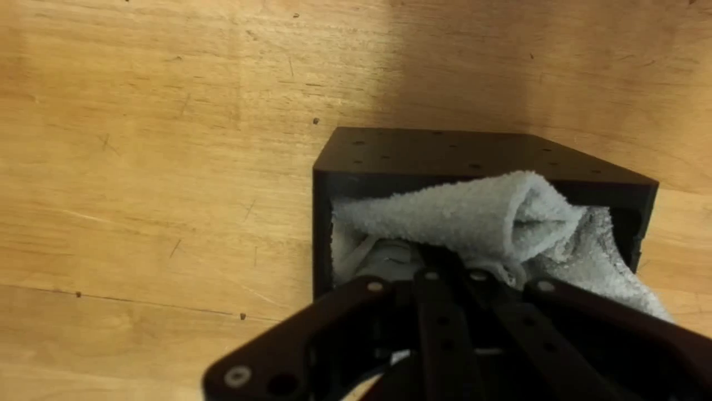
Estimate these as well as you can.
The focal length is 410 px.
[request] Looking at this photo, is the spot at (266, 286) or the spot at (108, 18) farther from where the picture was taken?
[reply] the spot at (266, 286)
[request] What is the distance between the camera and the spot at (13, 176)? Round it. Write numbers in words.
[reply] thirty centimetres
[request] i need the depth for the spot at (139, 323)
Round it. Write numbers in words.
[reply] thirty-four centimetres
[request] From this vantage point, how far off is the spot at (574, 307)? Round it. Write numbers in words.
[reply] eleven centimetres
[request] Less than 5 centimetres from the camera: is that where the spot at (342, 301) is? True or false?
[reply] false
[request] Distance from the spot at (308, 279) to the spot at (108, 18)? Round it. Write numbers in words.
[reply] twenty-three centimetres
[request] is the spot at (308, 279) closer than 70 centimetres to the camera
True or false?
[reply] true
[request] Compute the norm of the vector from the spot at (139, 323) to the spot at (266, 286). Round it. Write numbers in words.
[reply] eleven centimetres
